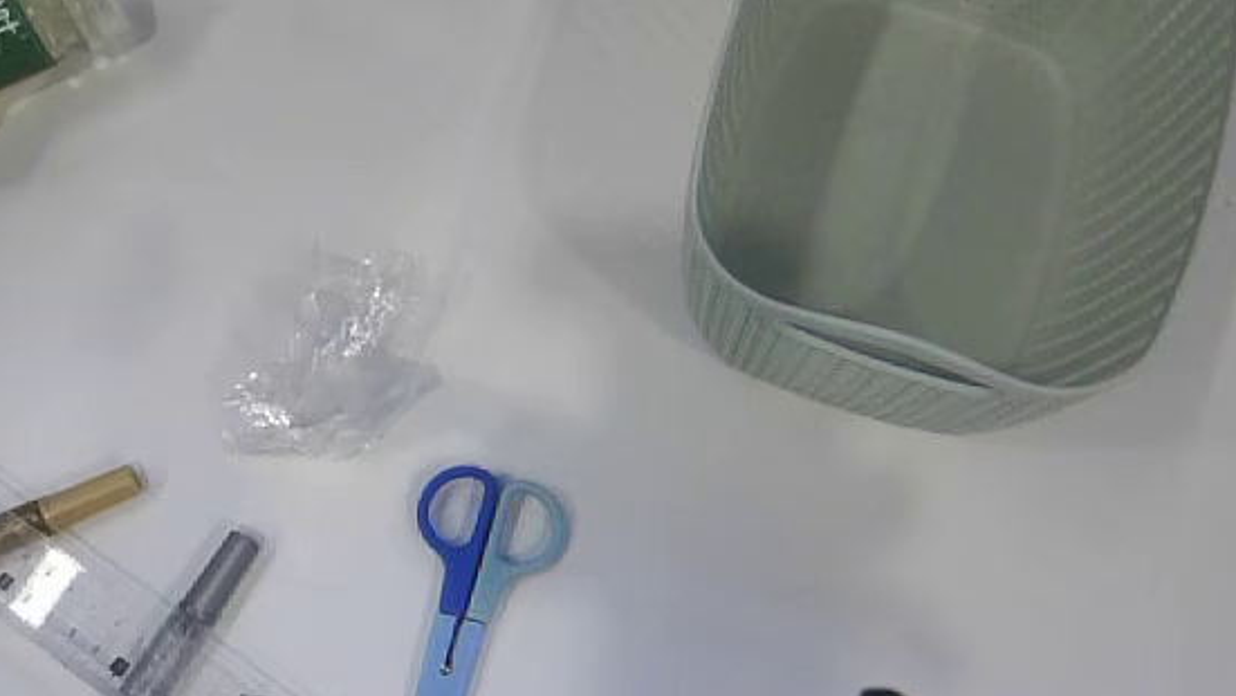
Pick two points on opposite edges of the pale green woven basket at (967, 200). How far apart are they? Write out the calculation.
True span ≈ 16.1 cm
Opposite edges: (685, 216), (1203, 216)
Apparent span = 1203 − 685 = 518 px
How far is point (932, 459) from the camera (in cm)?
41.2
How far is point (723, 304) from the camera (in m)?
0.349
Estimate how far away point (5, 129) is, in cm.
44.2
